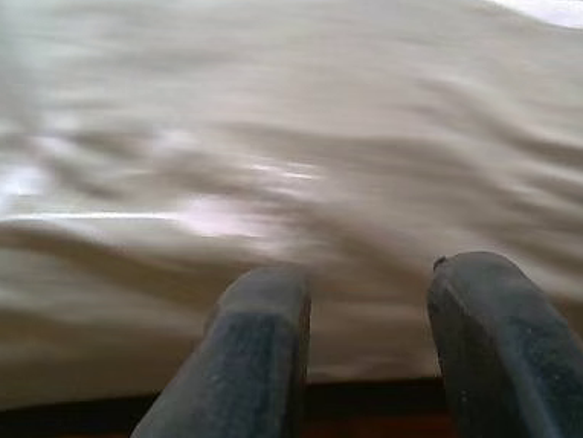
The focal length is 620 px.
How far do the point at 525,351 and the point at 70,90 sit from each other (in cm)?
31.0

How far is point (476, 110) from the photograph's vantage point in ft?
0.999

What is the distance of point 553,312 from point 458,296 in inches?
0.52

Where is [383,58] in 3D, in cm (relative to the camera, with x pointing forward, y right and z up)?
(31.8, 4.8, 8.2)

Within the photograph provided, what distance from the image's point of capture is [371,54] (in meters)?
0.319

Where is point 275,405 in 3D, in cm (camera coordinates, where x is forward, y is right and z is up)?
(6.1, -0.2, -1.9)

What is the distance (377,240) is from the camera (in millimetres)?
305

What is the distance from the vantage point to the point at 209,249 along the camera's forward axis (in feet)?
1.024

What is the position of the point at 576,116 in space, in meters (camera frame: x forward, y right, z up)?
(0.286, 0.136, 0.049)

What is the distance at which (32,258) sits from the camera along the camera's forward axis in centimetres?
32.0

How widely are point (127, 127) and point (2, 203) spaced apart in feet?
0.237

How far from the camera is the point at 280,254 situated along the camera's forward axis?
31.0 cm

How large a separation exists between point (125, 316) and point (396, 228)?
0.148 m

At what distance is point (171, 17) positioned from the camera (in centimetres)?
33.8

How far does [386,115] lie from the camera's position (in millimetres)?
309

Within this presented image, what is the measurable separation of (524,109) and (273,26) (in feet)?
0.445

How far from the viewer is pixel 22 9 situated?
0.349 metres

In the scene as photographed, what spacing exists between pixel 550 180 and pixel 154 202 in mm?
194
